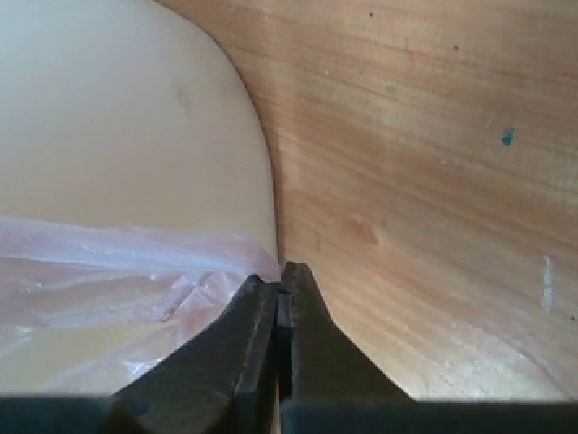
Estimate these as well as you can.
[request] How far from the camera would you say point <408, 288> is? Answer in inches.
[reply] 6.4
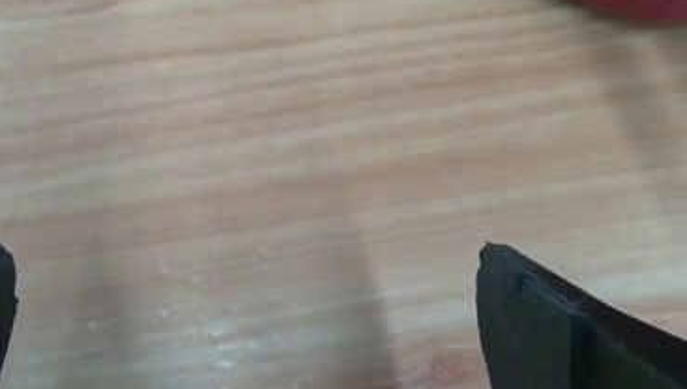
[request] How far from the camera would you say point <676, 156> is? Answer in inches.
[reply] 9.6
